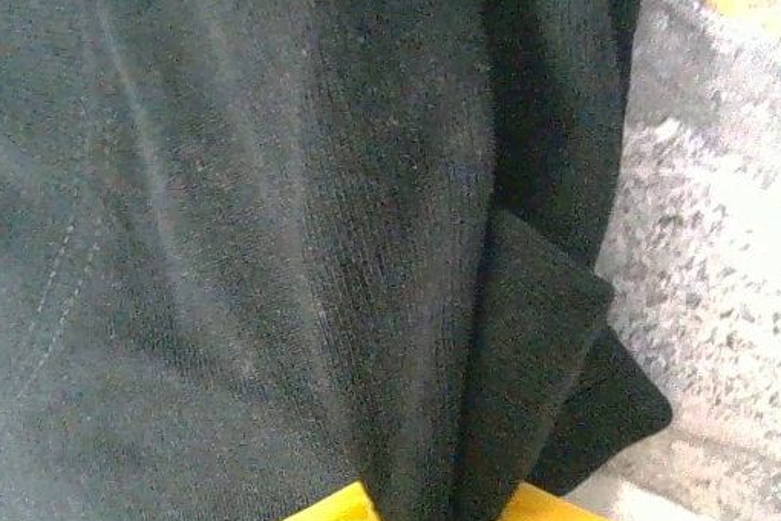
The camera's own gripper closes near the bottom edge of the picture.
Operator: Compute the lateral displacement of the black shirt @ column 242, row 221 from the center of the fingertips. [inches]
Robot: 1.4 in left
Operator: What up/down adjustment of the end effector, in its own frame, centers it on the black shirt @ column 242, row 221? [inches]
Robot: 1.4 in up
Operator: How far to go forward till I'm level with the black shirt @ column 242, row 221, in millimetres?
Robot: 37 mm
